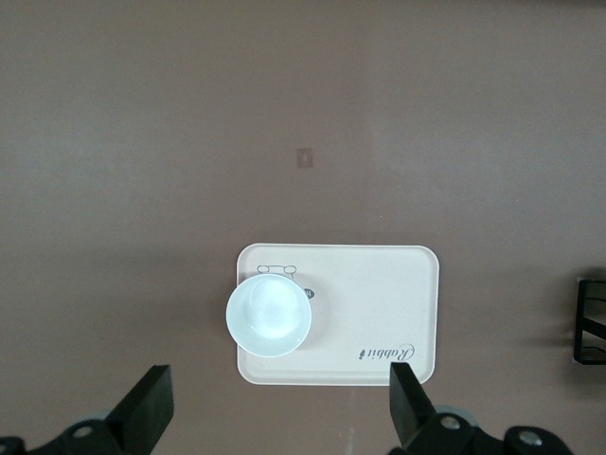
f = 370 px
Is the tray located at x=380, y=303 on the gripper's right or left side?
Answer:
Right
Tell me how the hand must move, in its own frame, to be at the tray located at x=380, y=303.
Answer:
12.4cm to the right, 8.4cm down, 39.4cm forward
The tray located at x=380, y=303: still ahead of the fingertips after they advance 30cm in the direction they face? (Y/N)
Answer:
Y
